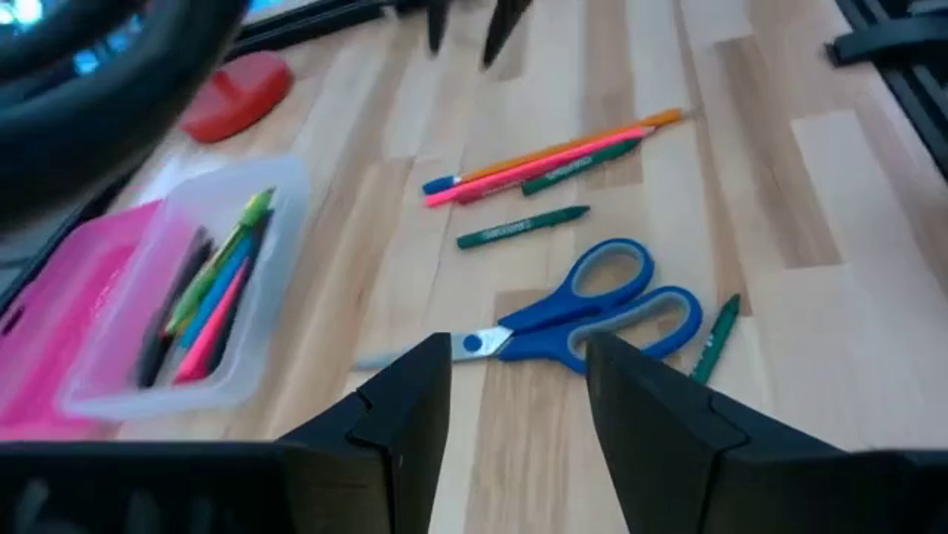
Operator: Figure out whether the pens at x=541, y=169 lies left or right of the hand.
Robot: Right, judging by the image.
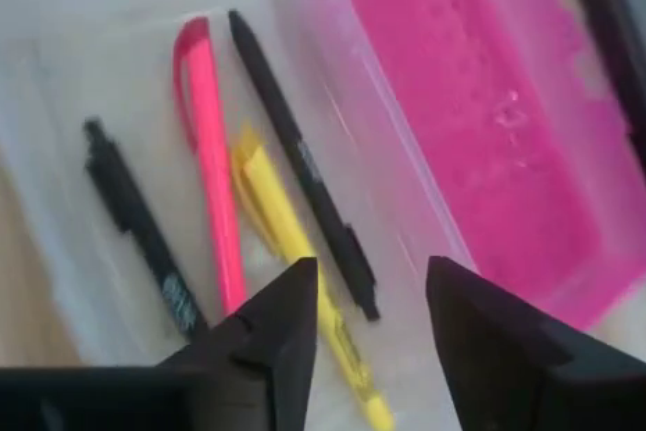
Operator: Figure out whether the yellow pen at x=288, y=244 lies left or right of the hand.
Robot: Left, judging by the image.
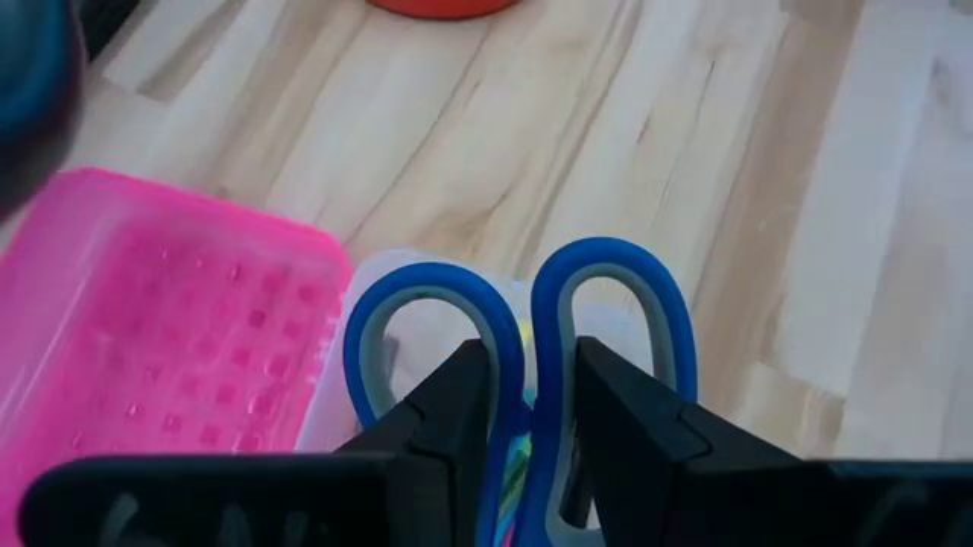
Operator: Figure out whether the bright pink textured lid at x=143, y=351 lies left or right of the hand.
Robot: Left, judging by the image.
